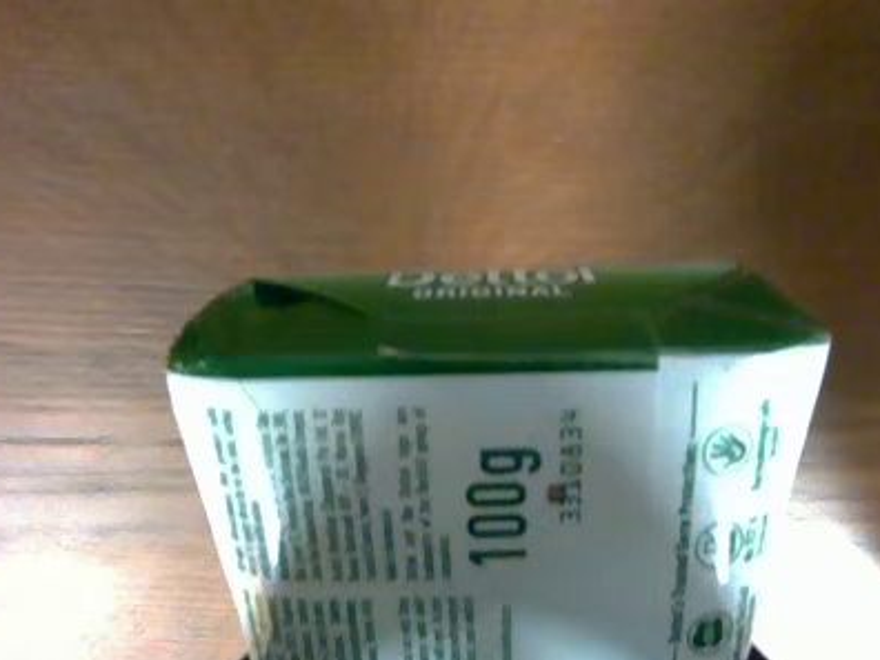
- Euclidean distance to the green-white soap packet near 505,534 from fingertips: 3.8 cm
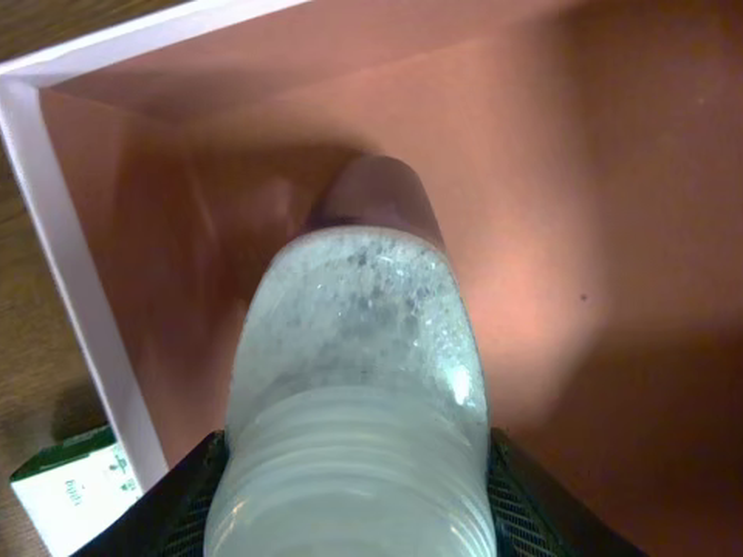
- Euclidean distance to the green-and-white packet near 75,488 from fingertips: 14.9 cm
